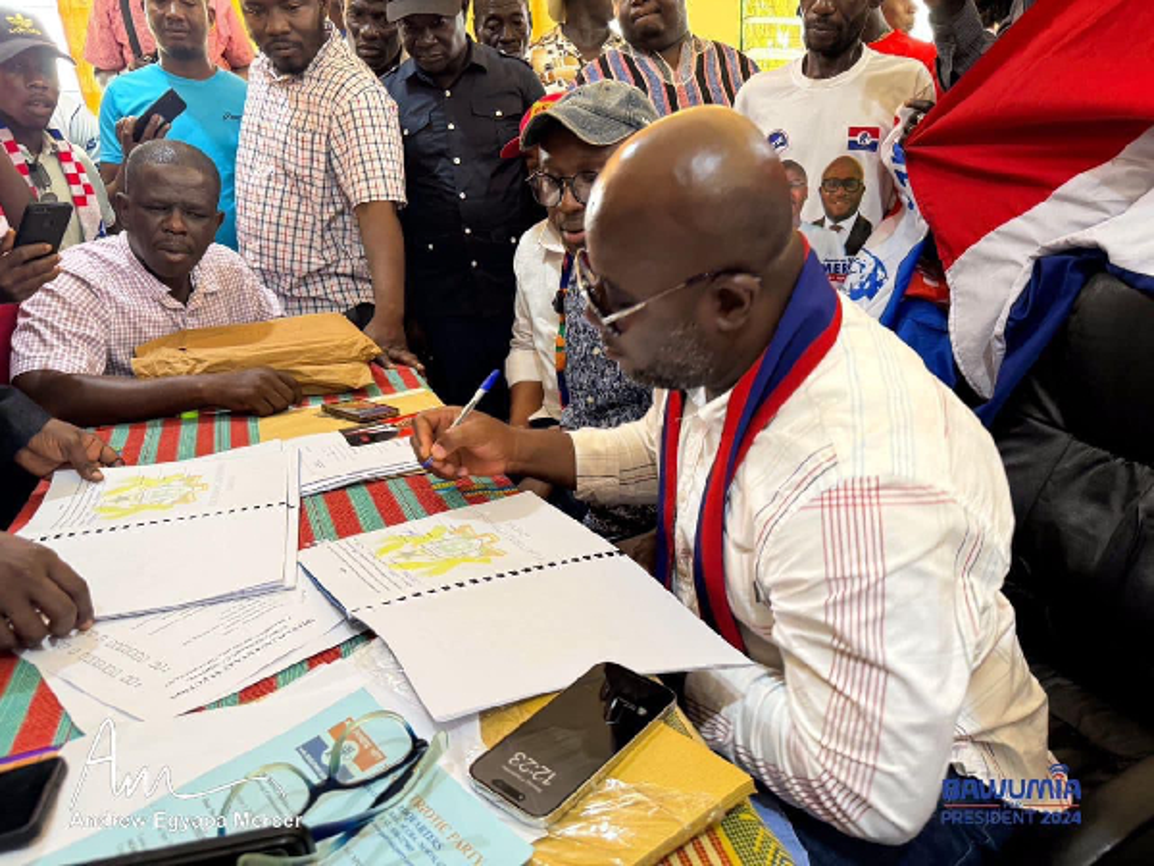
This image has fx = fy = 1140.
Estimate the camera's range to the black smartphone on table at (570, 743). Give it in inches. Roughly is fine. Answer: 30 inches
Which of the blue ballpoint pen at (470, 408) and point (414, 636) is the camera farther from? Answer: the blue ballpoint pen at (470, 408)
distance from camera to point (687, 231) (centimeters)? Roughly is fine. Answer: 87 centimeters
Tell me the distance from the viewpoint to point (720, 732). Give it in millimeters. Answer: 903 millimeters
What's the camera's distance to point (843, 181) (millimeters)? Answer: 1816 millimeters
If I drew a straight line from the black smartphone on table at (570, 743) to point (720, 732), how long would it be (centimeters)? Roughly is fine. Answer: 18 centimeters
